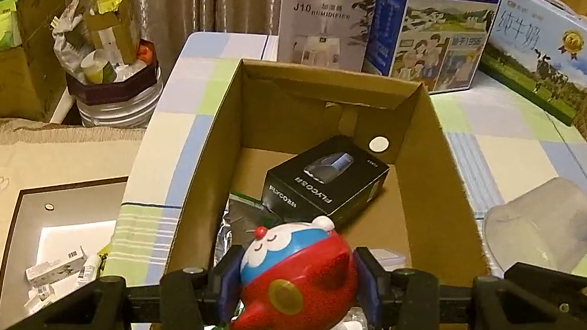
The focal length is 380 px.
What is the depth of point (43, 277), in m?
0.545
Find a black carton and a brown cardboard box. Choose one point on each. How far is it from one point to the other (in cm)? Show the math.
Black carton: pixel (335, 178), depth ≈ 38.8 cm
Brown cardboard box: pixel (278, 110), depth ≈ 44.9 cm
Difference in the image plane ≈ 10.0 cm
Depth difference = 44.9 − 38.8 = 6.1 cm
Total distance = √(difference in the image plane² + depth difference²) = √(10.0² + 6.1²) = 11.7 cm
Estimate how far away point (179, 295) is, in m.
0.088
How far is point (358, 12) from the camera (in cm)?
51.1
